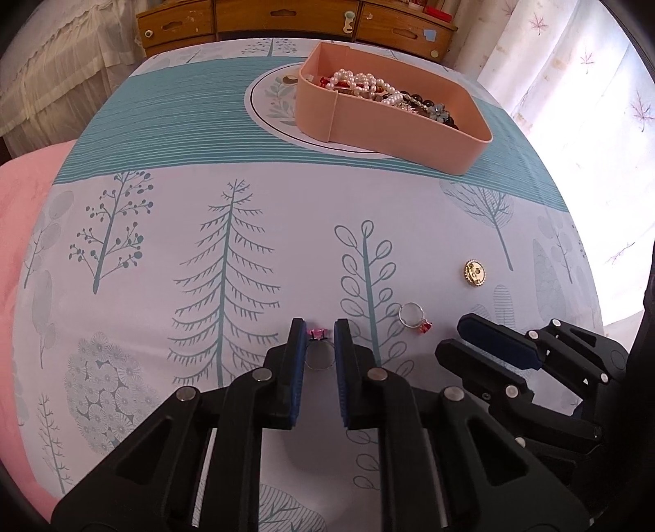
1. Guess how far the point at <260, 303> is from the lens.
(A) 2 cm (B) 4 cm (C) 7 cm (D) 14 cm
D
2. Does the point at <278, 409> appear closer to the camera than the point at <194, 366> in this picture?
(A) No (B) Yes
B
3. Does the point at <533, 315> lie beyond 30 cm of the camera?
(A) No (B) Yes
A
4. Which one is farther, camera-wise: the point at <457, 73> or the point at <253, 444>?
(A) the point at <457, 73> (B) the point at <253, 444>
A
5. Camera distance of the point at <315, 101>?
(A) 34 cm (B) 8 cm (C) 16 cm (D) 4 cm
C
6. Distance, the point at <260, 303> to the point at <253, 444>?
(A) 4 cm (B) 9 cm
B
